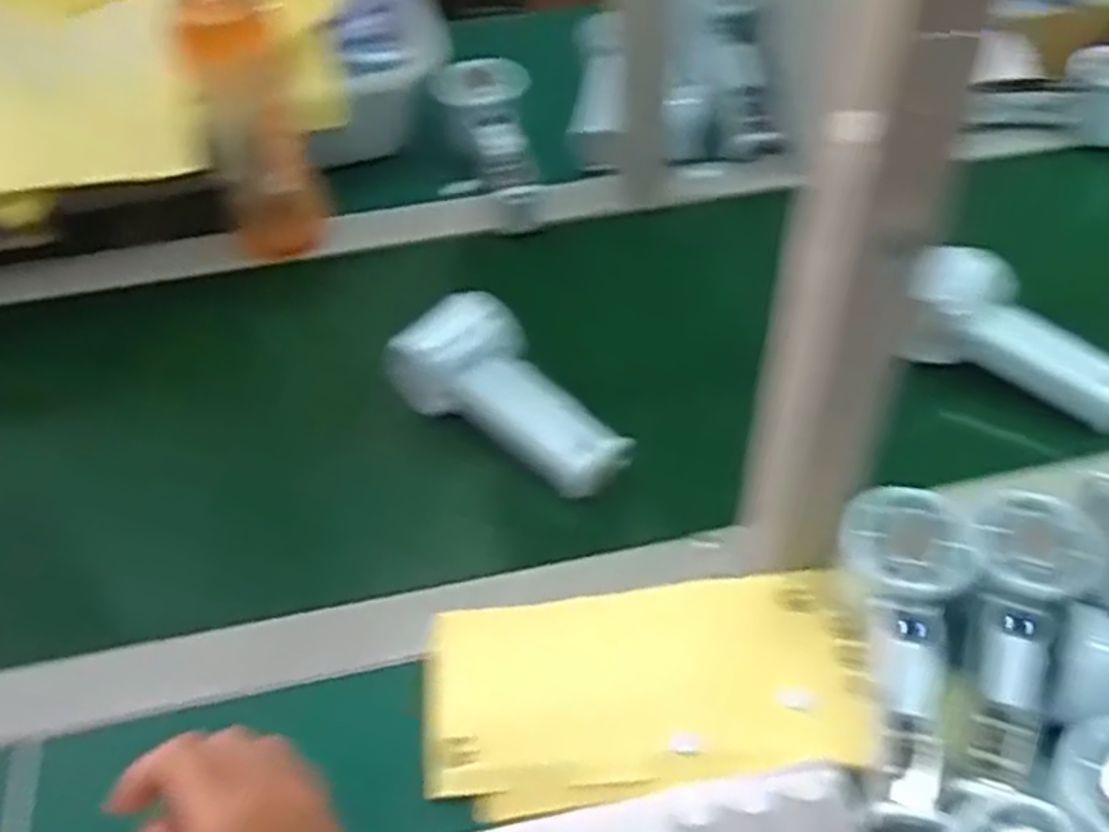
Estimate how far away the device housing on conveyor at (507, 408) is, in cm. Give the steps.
Opposite edges: (420, 316), (590, 496)
Real size ≈ 14.7 cm
Size in pixels = √((590 - 420)² + (496 - 316)²) = 248 px
Focal length ≈ 970 px
Depth = focal length × real size / size in pixels = 970 × 14.7 / 248 = 57.5 cm
